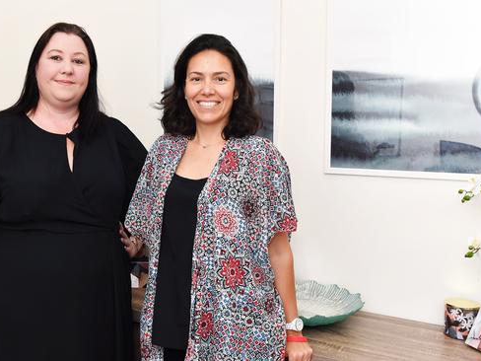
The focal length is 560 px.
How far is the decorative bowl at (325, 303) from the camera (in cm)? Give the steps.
Opposite edges: (297, 302), (364, 302)
Actual size ≈ 24.2 cm
Apparent size = 364 − 297 = 67 px
Depth = focal length × actual size ÷ apparent size = 560 × 24.2 ÷ 67 = 202.3 cm
